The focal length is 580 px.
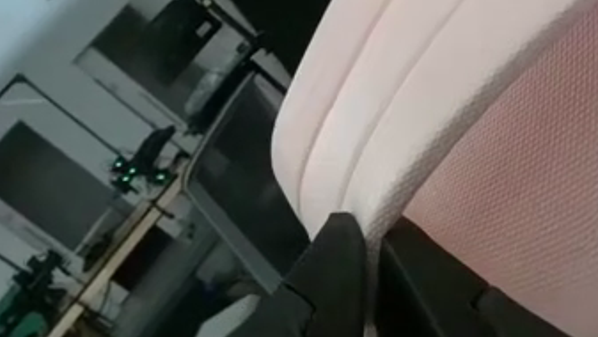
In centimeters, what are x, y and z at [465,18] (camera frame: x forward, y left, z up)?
(10.4, -3.1, 2.8)

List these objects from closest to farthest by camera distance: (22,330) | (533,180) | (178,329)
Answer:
(533,180) → (178,329) → (22,330)

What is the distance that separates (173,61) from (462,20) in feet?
11.50

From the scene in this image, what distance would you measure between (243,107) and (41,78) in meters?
2.99

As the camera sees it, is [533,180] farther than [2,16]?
No

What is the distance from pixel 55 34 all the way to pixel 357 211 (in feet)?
13.94

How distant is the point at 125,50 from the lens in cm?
406.7

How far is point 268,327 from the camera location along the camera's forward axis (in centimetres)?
6.4

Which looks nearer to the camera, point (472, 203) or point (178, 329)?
point (472, 203)

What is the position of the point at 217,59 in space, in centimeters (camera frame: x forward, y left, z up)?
(346.2, 49.3, 66.2)

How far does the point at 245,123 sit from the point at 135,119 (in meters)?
2.91

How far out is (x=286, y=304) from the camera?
2.70 inches

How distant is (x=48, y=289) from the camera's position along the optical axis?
10.755 ft

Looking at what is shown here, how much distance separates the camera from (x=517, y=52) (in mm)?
91

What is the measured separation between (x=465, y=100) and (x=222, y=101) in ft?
10.98

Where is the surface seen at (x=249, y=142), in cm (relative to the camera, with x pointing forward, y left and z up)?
(141.5, 12.1, 6.4)

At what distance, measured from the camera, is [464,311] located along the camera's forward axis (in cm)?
6.6

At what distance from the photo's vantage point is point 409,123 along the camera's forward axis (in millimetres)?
104

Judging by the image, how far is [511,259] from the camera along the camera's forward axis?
0.481 feet

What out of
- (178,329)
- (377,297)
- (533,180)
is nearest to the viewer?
(377,297)

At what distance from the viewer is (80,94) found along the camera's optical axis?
13.116 ft

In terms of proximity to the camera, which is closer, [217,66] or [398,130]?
[398,130]

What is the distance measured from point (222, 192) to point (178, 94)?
2382 mm
